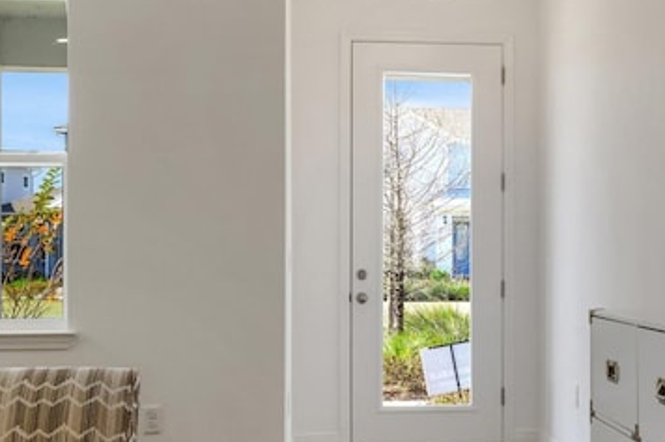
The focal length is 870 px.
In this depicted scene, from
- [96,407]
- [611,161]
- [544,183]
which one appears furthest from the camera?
[544,183]

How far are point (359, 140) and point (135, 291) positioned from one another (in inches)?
68.7

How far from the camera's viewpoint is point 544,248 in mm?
4868

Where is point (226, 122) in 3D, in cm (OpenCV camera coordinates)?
(-45, -42, 382)

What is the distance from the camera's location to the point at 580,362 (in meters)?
4.13

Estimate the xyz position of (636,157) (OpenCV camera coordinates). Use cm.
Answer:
(122, -26, 342)

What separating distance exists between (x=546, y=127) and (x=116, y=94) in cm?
235

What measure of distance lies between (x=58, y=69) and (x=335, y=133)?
5.22ft

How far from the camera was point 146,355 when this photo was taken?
3.80 m

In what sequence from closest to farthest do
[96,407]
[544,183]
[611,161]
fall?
1. [96,407]
2. [611,161]
3. [544,183]

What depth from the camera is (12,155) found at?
3.91m

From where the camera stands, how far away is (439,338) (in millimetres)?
5026

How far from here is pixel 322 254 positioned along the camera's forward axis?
16.4 ft

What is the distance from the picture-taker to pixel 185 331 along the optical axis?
3797mm

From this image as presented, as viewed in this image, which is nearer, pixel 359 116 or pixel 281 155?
pixel 281 155

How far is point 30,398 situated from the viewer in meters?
3.15

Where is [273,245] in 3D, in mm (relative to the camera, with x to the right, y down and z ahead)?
(-250, 106, 3815)

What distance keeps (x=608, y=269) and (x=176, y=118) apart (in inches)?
78.1

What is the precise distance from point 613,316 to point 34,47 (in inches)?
112

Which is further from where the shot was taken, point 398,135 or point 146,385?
point 398,135

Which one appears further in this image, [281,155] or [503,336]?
[503,336]

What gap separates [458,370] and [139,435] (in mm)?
1978

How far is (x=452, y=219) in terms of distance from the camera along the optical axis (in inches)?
198
